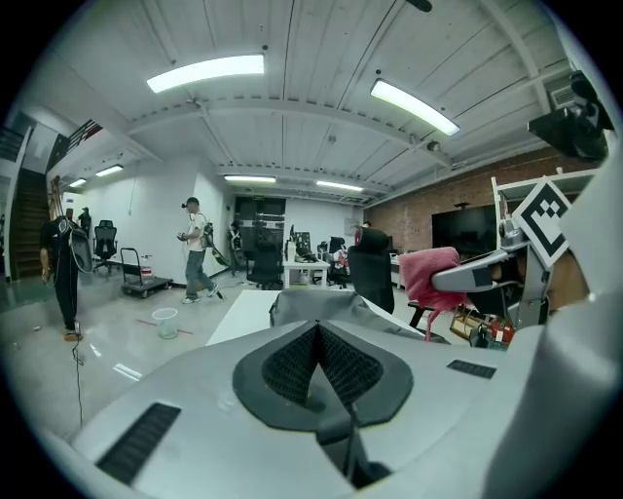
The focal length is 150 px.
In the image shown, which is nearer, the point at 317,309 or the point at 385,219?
the point at 317,309

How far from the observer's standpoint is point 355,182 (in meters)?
3.80

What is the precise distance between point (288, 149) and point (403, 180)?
10.073 ft

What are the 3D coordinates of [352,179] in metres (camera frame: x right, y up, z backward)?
(1.028, 1.920, -3.781)

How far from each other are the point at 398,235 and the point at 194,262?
4.66 metres

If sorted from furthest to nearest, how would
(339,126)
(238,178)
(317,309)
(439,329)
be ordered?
(238,178), (339,126), (439,329), (317,309)

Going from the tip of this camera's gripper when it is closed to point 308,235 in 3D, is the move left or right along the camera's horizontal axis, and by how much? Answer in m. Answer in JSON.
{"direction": "left", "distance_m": 0.103}

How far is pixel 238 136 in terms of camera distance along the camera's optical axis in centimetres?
210.6

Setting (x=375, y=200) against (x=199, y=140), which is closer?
(x=199, y=140)

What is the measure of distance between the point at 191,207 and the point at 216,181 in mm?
1881

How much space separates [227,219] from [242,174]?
1.75m

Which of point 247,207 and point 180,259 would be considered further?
point 247,207

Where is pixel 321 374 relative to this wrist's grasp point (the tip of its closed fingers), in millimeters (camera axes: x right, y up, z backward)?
(1, -138, -75)

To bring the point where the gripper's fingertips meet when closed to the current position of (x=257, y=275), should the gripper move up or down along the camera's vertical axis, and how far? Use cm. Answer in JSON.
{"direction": "down", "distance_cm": 39.7}

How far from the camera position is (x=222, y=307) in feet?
6.44

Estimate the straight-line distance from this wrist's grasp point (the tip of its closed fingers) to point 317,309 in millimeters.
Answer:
315

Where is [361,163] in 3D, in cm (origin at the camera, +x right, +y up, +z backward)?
(103.7, 194.3, -296.8)

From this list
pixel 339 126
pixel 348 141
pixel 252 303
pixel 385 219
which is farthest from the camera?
pixel 385 219

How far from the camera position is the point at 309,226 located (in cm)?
505.9

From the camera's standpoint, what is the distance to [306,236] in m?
1.91

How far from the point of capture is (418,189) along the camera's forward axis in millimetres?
3112

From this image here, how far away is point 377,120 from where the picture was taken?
65.83 inches

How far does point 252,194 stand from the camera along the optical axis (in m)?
4.53

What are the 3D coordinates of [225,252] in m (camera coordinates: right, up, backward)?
(-2.897, -0.114, -4.309)

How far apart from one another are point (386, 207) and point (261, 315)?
4.83m

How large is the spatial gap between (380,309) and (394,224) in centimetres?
407.8

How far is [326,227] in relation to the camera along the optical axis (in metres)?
5.17
